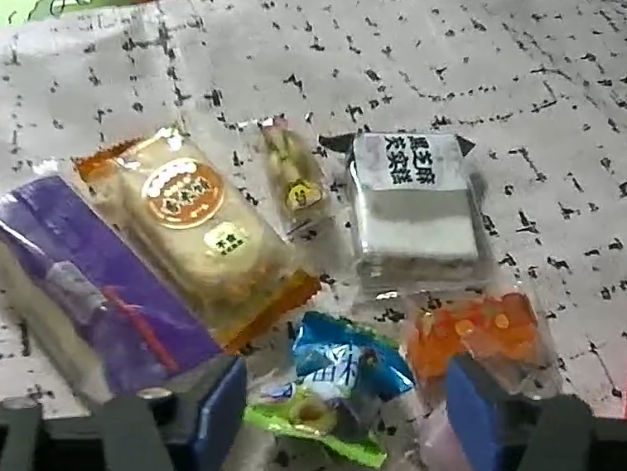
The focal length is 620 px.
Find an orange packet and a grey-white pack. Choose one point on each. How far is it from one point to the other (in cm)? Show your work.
Orange packet: at (476, 331), depth ≈ 21.8 cm
Grey-white pack: at (414, 206), depth ≈ 24.6 cm
Gap across the image ≈ 5.0 cm
Depth gap = 24.6 - 21.8 = 2.8 cm
Straight-line distance = sqrt(gap across the image^2 + depth gap^2) = sqrt(5.0^2 + 2.8^2) = 5.7 cm
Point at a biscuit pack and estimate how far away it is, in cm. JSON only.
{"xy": [199, 223], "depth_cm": 22.3}
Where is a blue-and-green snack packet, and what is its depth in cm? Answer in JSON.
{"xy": [340, 389], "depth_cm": 19.0}
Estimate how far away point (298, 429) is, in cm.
19.0
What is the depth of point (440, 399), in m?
0.224
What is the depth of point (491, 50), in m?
0.335
